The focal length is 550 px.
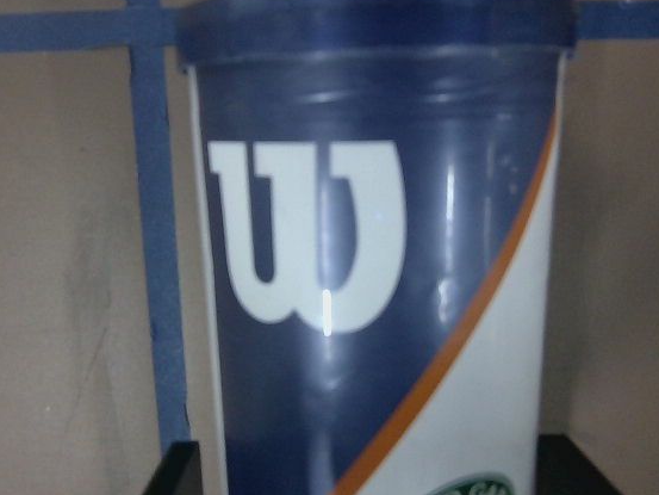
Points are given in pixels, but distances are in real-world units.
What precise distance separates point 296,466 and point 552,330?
0.103 metres

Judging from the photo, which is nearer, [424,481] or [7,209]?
[424,481]

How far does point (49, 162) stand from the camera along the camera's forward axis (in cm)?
15.9

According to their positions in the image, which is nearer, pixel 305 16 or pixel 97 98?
pixel 305 16

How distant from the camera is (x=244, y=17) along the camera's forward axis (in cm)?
8.3

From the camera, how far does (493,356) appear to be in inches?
3.75

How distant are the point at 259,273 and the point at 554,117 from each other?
58 millimetres

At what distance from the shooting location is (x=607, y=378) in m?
0.173

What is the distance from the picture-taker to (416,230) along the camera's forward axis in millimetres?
87

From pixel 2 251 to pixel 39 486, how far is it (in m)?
0.080

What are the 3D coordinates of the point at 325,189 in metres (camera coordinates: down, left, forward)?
(-0.009, 0.001, 0.086)

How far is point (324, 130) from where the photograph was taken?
8.4 centimetres

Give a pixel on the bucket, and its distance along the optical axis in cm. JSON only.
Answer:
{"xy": [381, 261], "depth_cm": 8.8}

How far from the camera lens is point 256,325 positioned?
96mm

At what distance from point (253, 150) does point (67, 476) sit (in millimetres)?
149

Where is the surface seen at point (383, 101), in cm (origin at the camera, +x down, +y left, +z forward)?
(-2.2, -0.8, 8.2)

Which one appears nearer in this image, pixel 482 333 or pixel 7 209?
pixel 482 333

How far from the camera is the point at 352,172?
85 mm
